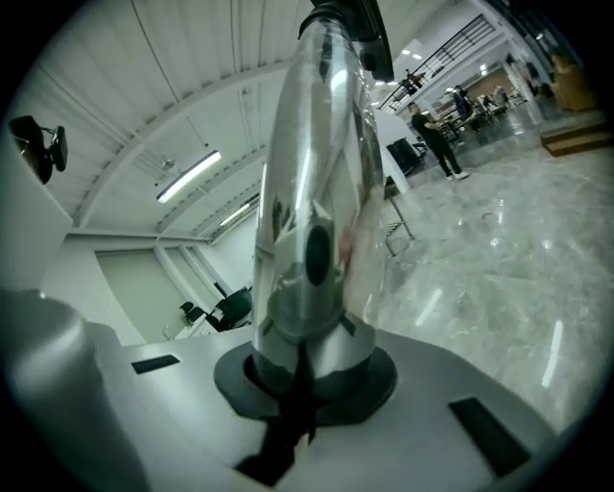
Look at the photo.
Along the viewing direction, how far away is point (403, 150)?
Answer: Approximately 3.31m.
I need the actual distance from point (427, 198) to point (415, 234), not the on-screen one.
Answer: Approximately 1.20m.
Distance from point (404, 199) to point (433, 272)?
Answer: Approximately 2.56m.
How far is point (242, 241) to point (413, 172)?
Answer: Approximately 5.22m.
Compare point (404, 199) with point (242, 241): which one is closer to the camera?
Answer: Point (404, 199).
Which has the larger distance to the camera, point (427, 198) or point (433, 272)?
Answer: Point (427, 198).
